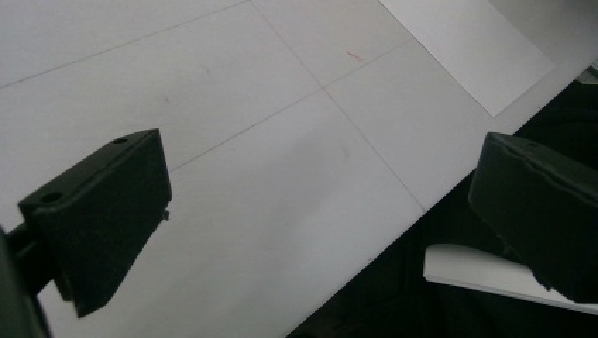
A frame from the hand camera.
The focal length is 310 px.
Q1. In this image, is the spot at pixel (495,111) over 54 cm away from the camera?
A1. No.

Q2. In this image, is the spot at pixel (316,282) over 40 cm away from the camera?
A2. No.

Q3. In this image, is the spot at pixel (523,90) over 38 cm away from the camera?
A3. No.

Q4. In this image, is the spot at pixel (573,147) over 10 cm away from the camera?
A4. Yes.

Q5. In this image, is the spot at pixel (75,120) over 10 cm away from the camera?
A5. Yes.

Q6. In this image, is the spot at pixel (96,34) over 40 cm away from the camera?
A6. No.

